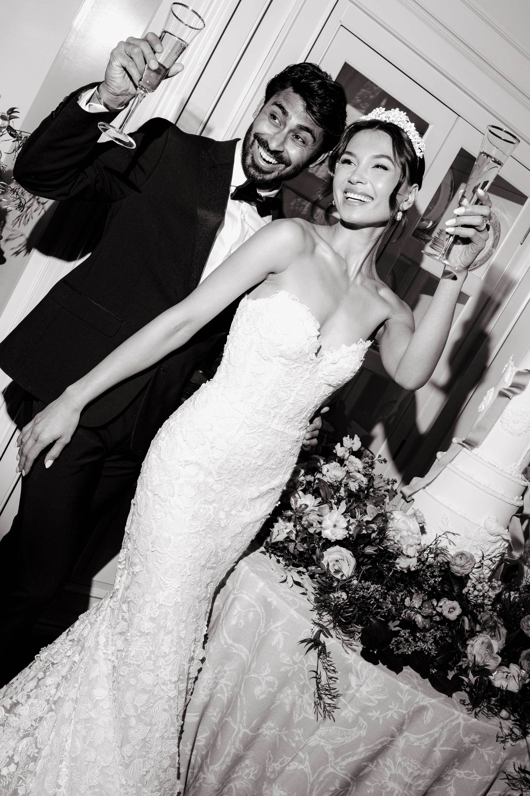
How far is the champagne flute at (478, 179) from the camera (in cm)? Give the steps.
Edges: (505, 128), (439, 260)
Physical span ~ 25.8 cm
Apparent span = sqrt((505 - 439)**2 + (260 - 128)**2) = 148 px
Focal length ~ 620 px
Depth = focal length * physical span / apparent span = 620 * 25.8 / 148 = 108.1 cm
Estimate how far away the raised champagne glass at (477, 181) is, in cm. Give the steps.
Edges: (506, 129), (440, 261)
Physical span ~ 25.7 cm
Apparent span = sqrt((506 - 440)**2 + (261 - 129)**2) = 148 px
Depth = focal length * physical span / apparent span = 620 * 25.7 / 148 = 107.7 cm
